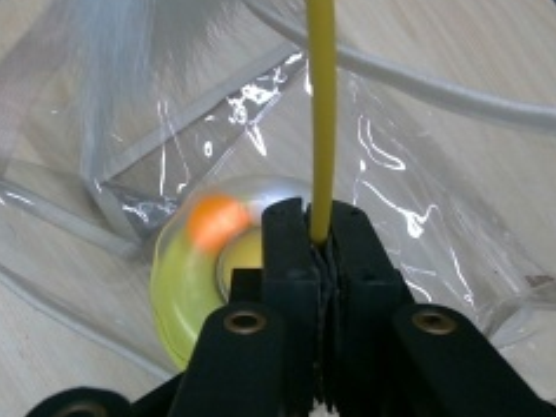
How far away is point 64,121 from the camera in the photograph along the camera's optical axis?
33.1cm

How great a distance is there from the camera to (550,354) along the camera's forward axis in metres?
0.35

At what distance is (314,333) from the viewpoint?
8.4 centimetres

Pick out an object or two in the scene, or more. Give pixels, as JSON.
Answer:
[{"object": "thin yellow wand", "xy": [316, 69]}, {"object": "orange ball", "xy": [215, 217]}, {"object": "yellow-green disc", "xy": [180, 290]}]

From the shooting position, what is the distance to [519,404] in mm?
57

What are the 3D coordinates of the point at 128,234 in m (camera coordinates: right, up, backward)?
(-0.094, -0.016, -0.319)

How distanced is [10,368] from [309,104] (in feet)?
0.83

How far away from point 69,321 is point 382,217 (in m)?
0.21

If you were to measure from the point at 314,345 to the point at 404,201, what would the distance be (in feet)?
0.92

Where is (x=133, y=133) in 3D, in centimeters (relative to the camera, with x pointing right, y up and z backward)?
(-9.5, 4.9, -33.4)

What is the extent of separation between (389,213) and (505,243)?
84 mm

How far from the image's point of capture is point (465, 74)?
0.37 meters

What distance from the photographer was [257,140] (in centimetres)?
34.4

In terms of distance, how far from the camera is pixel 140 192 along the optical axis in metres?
0.33

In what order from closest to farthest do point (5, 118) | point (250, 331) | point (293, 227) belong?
point (250, 331), point (293, 227), point (5, 118)

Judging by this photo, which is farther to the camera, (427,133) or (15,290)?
(427,133)

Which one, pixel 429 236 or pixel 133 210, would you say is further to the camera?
pixel 429 236

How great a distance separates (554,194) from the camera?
36.7cm
